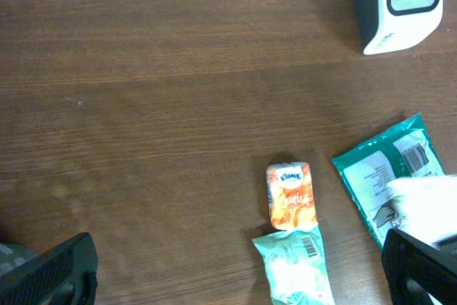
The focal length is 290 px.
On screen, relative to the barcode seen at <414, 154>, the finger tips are lower.
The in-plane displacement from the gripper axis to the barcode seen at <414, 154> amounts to 0.23 m to the right and 0.11 m down.
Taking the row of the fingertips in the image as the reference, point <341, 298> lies below it.
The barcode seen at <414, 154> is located 0.37 m from the end effector's fingertips.
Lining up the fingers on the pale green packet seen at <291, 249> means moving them 0.06 m to the right and 0.19 m down.
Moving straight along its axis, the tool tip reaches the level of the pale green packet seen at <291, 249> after 0.18 m.
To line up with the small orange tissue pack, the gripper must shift right.
